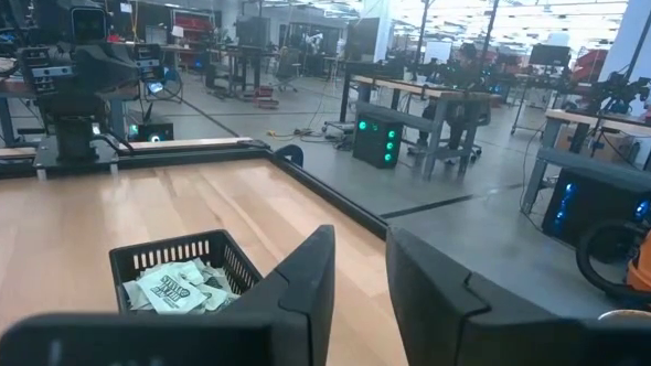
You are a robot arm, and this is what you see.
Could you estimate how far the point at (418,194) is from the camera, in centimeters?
295.1 cm.
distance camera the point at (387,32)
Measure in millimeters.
4147 mm.
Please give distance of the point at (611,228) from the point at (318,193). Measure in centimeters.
222.9 cm.
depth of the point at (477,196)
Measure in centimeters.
305.2 cm.
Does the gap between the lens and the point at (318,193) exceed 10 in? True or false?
True.
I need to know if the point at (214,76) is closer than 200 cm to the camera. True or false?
False.
